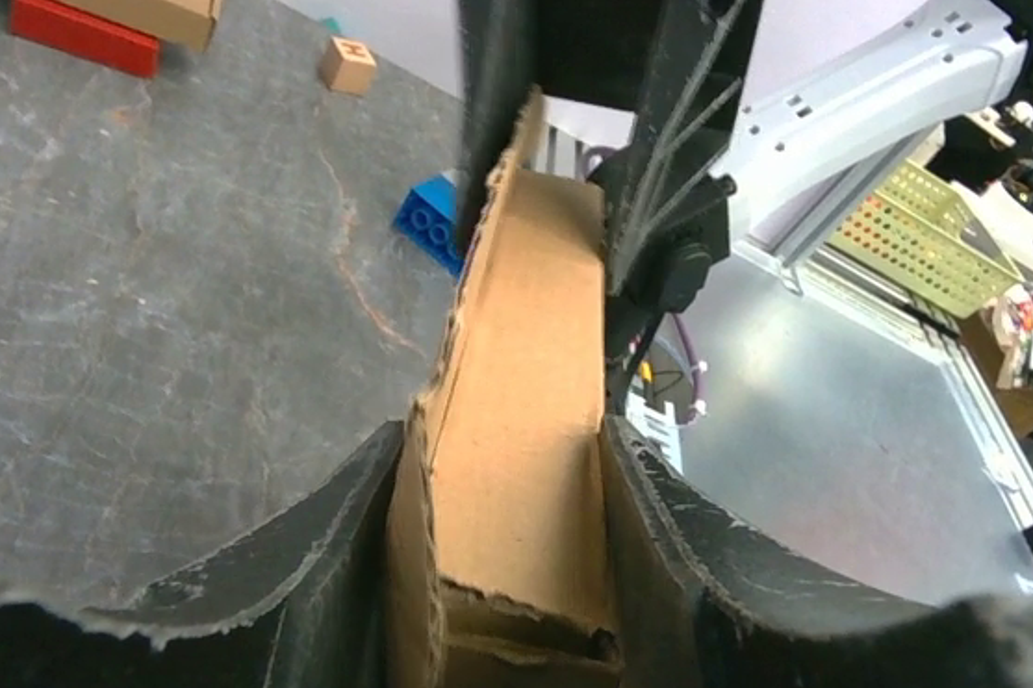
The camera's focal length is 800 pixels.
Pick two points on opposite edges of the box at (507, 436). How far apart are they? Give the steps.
True size ≈ 3.3 cm
Opposite edges: (408, 436), (596, 436)
Apparent size = 596 - 408 = 188 px
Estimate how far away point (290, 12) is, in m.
0.678
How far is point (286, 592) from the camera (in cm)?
7.2
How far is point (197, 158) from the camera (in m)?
0.488
